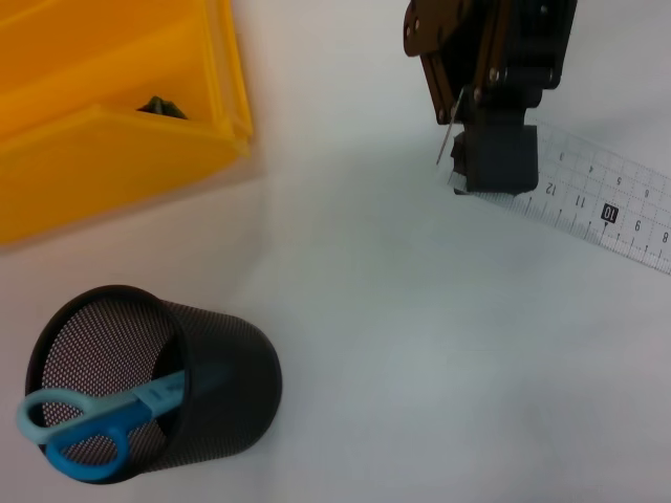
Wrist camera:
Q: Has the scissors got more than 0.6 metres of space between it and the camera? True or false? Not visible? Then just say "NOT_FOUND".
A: False.
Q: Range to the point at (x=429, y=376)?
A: Around 0.327 metres.
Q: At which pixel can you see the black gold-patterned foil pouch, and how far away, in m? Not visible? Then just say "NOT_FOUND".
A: NOT_FOUND
